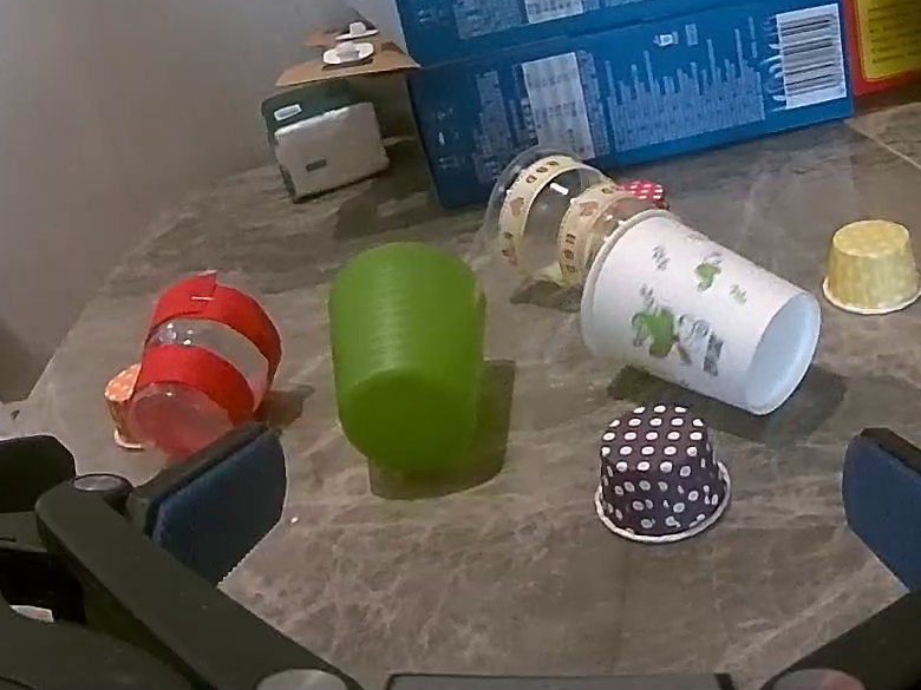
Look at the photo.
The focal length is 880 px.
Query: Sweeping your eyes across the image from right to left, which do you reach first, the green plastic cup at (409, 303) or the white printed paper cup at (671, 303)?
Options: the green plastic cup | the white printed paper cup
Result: the white printed paper cup
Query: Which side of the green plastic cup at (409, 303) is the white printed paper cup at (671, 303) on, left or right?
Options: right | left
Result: right
